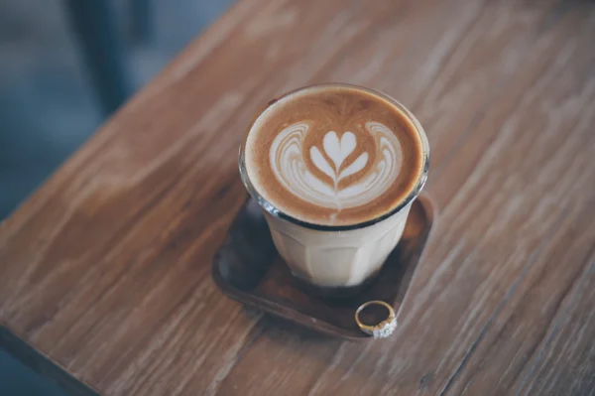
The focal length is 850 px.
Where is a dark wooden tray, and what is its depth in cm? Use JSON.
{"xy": [288, 294], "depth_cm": 45.0}
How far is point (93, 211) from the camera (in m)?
0.483
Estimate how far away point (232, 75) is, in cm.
52.8
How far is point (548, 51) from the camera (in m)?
0.527
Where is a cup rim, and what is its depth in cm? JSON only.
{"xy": [335, 227], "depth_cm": 38.8}
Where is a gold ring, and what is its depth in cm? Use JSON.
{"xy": [381, 326], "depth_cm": 41.5}
